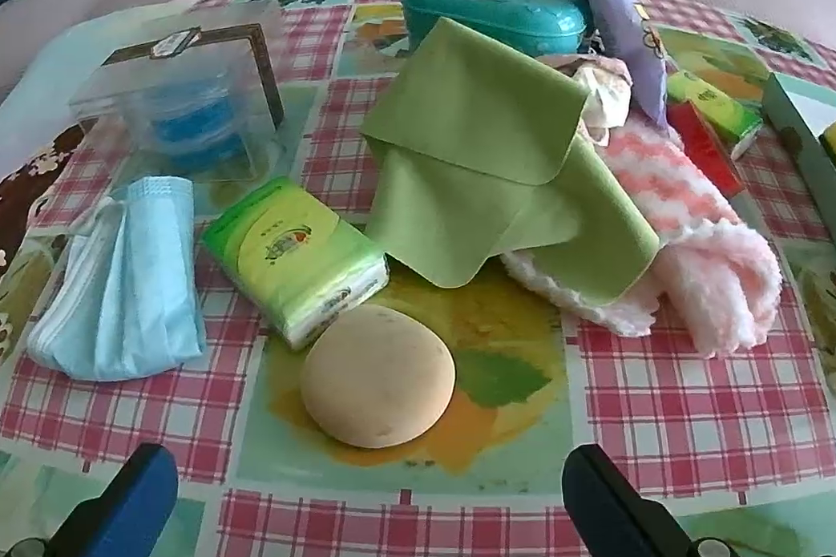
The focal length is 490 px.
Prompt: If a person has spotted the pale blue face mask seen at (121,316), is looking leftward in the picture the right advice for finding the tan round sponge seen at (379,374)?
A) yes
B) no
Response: B) no

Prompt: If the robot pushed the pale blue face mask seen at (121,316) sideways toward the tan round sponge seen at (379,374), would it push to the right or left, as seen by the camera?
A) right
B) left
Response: A) right

